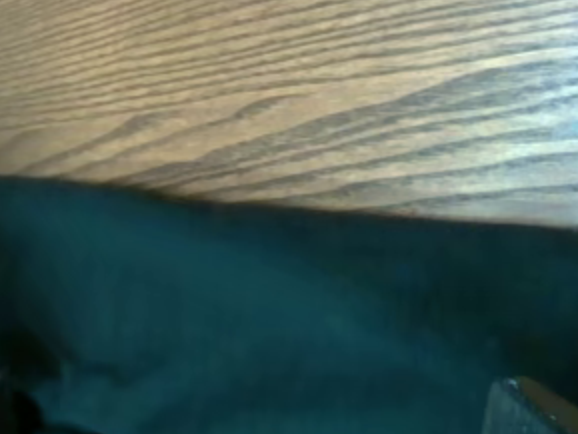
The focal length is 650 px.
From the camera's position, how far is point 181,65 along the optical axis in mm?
273

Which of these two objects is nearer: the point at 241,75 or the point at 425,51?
the point at 425,51

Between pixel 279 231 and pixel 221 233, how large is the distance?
0.027 meters

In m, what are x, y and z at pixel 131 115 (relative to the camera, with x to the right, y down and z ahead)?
(-0.074, -0.048, 0.296)

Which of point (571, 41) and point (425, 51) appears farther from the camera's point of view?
point (425, 51)

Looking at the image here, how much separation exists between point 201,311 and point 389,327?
0.088 meters

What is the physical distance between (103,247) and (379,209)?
142mm

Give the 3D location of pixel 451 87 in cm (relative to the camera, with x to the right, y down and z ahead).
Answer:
(5.0, -4.1, 20.3)

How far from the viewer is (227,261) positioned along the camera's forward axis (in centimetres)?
25.4

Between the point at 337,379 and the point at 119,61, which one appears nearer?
the point at 337,379

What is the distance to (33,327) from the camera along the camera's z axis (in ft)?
1.134

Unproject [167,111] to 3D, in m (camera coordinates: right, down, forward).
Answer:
(-0.054, -0.047, 0.281)

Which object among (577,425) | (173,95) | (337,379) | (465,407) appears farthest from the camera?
(173,95)

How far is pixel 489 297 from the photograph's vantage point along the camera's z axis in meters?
0.195

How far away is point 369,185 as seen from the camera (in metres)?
0.225

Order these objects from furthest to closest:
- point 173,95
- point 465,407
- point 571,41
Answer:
point 173,95, point 465,407, point 571,41

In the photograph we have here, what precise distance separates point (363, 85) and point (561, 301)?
92 mm

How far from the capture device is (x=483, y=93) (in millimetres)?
198

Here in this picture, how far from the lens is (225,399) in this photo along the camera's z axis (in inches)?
10.35

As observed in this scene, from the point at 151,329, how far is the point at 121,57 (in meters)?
0.126

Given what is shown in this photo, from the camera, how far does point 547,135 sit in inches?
7.42

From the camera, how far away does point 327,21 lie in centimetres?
22.7

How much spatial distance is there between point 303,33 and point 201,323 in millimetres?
123
